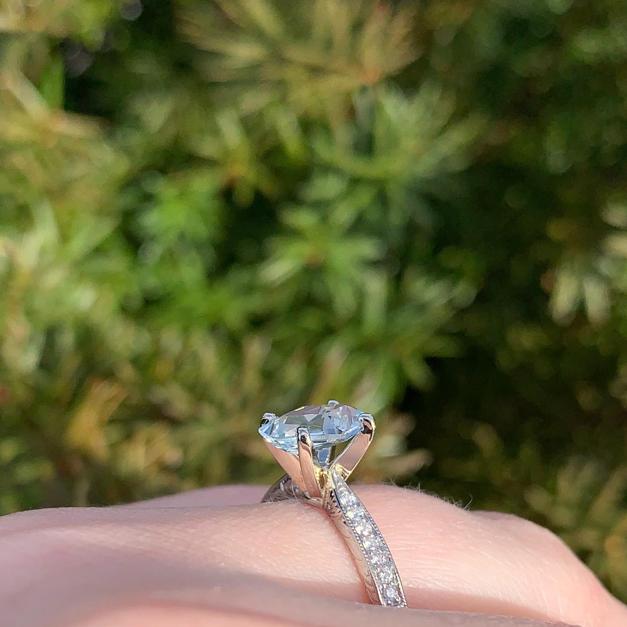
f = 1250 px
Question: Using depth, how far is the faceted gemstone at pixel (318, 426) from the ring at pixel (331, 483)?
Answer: 0.4 centimeters

